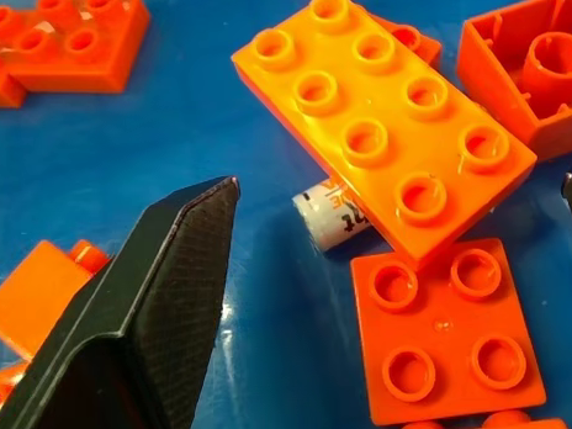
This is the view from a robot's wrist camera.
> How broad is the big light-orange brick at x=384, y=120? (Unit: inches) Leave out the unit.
1.3
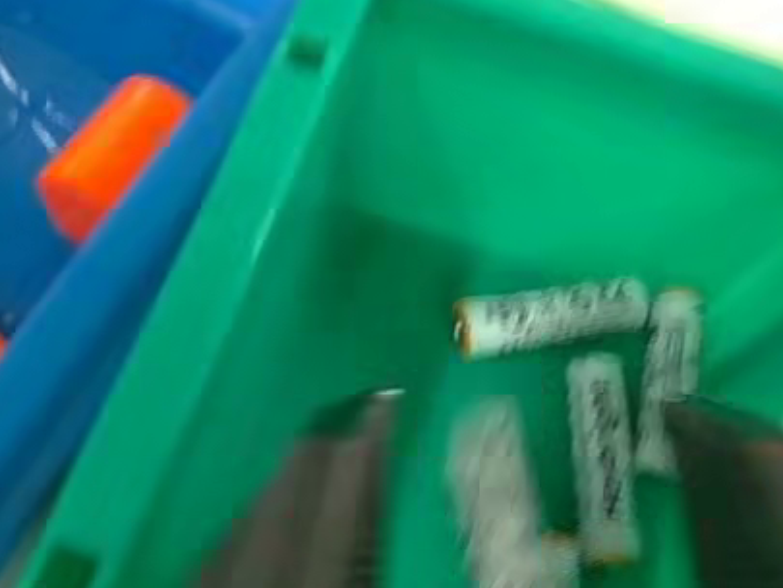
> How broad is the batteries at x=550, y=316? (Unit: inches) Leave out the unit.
0.6
